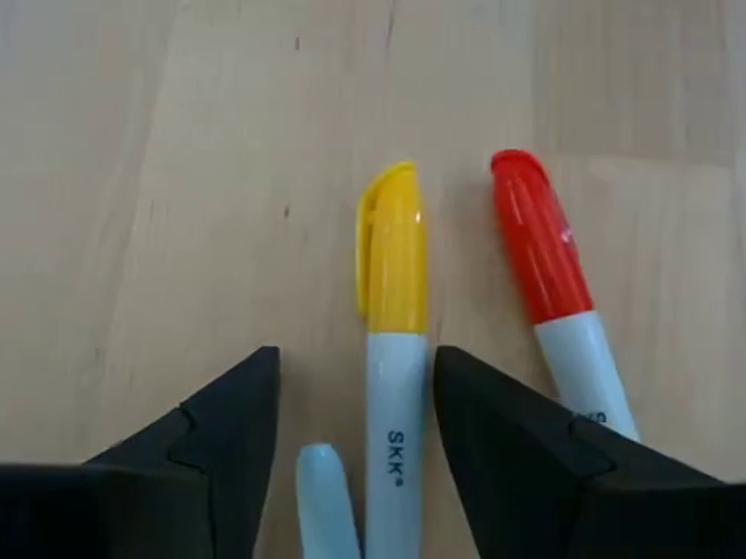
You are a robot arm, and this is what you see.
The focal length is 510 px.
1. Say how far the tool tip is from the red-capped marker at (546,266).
46mm
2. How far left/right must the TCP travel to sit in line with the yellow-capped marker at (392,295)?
8mm right
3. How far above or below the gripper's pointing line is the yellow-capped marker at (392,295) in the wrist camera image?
18mm up
